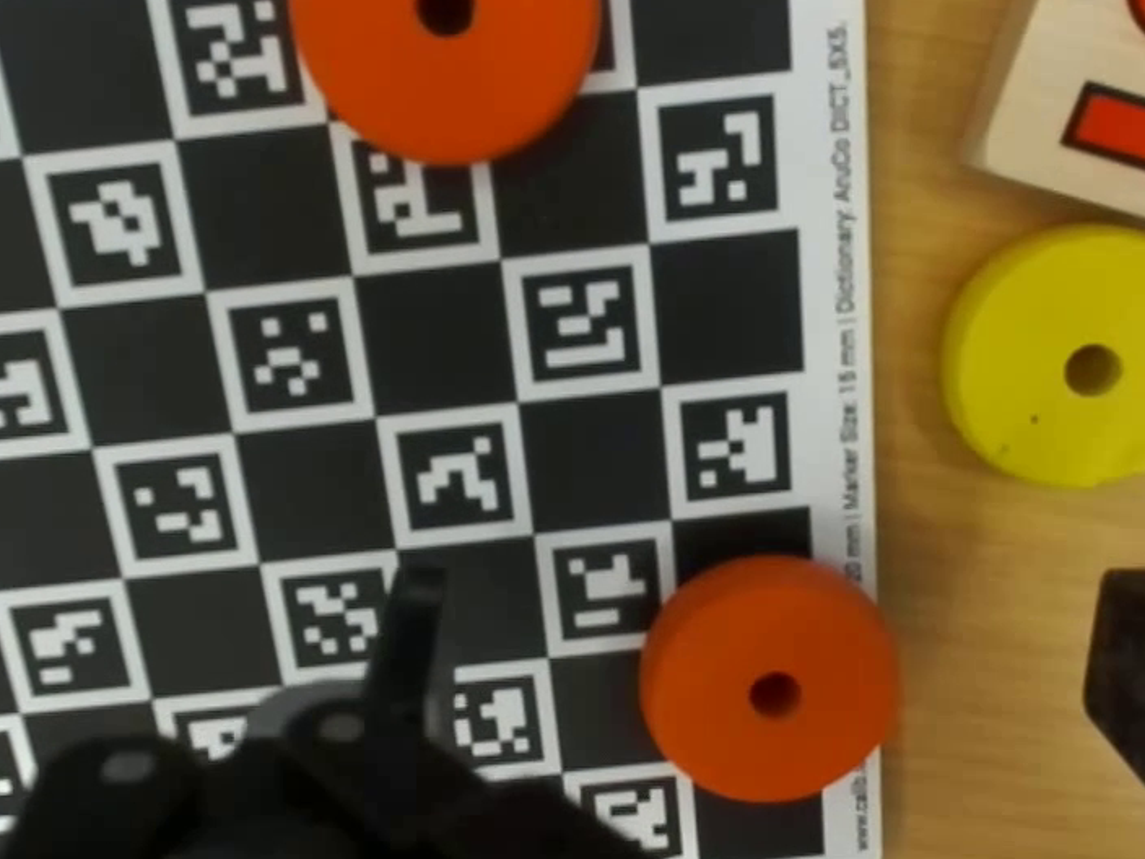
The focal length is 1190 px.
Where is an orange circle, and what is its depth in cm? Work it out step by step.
Position in the image: (740, 744)
Opposite edges: (638, 679), (898, 679)
Size in the image = 898 − 638 = 260 px
Actual size ≈ 3.7 cm
Distance from the camera = focal length × actual size / size in the image = 1190 × 3.7 / 260 = 16.9 cm
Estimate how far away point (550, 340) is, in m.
0.163
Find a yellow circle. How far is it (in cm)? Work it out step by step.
Position in the image: (1018, 373)
Opposite edges: (1085, 225), (1085, 488)
Size in the image = 488 − 225 = 263 px
Actual size ≈ 3.7 cm
Distance from the camera = focal length × actual size / size in the image = 1190 × 3.7 / 263 = 16.7 cm
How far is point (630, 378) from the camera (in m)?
0.165
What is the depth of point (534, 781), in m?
0.099
